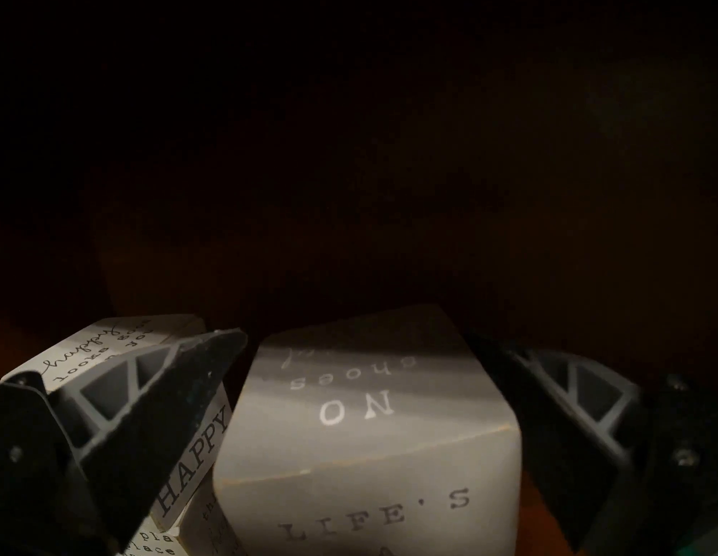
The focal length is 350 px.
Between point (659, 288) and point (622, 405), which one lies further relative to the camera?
point (659, 288)

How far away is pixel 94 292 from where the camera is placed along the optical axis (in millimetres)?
455

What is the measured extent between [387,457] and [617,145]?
0.801ft

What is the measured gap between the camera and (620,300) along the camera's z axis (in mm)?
239

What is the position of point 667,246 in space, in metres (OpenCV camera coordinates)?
(0.214, -0.018, 0.214)

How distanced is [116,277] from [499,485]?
52.8 centimetres

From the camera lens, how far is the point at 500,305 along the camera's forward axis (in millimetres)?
274

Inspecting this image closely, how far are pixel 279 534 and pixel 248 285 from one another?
30.2cm

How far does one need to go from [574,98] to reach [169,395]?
269 mm

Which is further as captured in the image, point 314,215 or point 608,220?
point 314,215

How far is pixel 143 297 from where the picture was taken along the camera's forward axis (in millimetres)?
443

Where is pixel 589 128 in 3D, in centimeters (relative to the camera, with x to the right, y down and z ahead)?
(15.4, -9.7, 20.9)

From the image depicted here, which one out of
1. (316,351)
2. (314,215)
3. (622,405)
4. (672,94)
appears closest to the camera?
(622,405)

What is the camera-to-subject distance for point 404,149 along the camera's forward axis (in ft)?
0.851

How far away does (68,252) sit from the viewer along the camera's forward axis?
41.8 centimetres

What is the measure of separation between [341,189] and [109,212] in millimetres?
337

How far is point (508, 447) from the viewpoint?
79 millimetres

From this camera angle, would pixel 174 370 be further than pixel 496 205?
No

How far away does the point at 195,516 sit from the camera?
0.158 m

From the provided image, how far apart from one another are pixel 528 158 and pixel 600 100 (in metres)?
0.060

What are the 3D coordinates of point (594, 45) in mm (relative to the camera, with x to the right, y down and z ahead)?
(155, -147, 189)

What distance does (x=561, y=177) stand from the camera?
0.227 meters

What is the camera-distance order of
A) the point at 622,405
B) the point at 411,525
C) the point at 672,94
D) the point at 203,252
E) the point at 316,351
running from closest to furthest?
the point at 622,405
the point at 411,525
the point at 316,351
the point at 672,94
the point at 203,252
